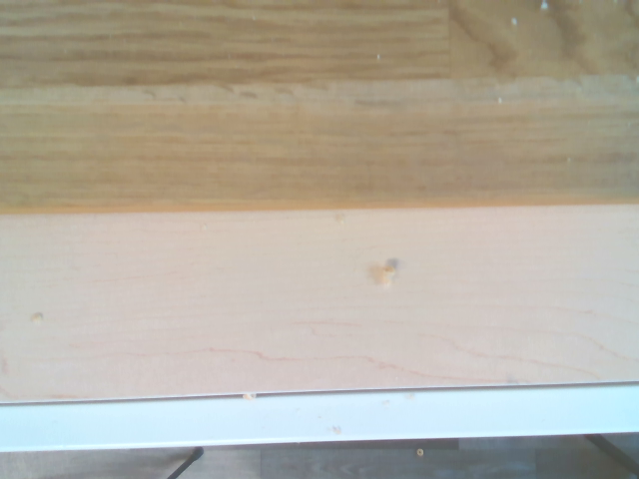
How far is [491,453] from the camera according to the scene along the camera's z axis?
0.590 metres
